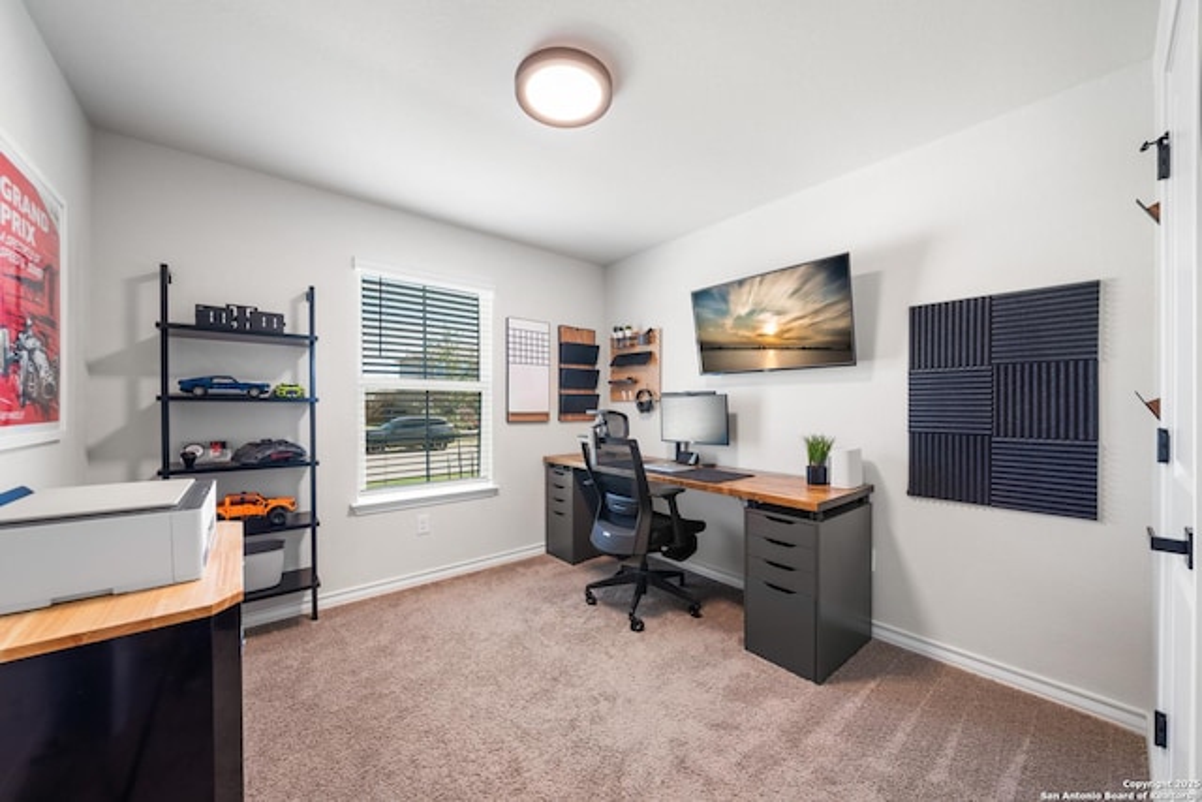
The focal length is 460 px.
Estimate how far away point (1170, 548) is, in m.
1.074
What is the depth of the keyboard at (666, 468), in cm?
313.3
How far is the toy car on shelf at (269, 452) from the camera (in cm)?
242.4
